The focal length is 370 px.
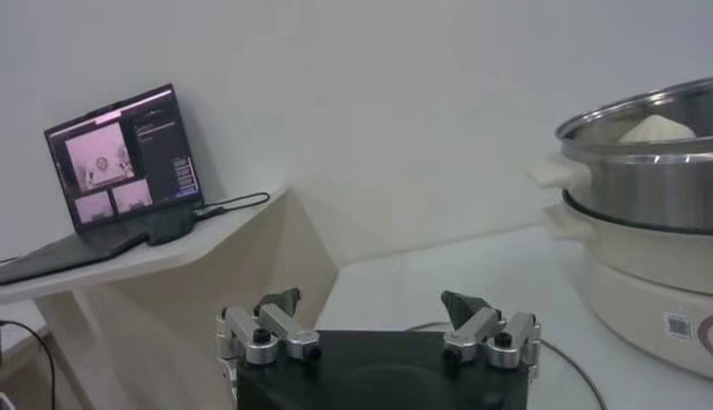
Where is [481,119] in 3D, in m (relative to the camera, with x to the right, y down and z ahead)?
(0.227, -0.160, 0.673)

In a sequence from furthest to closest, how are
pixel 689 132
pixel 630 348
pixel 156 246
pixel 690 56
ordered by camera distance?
pixel 690 56 → pixel 156 246 → pixel 689 132 → pixel 630 348

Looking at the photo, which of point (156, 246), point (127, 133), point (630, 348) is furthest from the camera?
point (127, 133)

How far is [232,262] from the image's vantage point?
2.809 ft

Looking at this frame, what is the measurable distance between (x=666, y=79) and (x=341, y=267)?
681 millimetres

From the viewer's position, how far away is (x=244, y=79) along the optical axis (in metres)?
0.725

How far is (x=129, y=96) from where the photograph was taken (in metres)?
0.775

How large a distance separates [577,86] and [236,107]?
2.094ft

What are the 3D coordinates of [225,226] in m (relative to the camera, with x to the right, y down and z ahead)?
(-0.195, 0.029, 0.537)

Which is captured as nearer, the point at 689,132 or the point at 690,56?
the point at 689,132

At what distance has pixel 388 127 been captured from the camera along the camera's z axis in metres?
0.705

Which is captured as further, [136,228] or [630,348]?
[136,228]

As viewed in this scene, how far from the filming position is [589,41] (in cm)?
60.9

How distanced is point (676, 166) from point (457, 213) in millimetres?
458

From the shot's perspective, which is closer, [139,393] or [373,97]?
[373,97]

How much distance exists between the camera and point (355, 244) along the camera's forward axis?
2.578 ft

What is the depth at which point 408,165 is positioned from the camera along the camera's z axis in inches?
28.32

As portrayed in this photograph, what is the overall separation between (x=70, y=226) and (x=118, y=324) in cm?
29.1

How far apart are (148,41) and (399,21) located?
505 mm

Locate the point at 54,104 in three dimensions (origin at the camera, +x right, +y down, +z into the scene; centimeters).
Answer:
(-68.1, -22.9, 81.1)

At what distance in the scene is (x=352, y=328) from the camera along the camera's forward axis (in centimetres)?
56.1

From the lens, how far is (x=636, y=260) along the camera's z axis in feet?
1.088

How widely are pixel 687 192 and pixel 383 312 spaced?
1.347ft
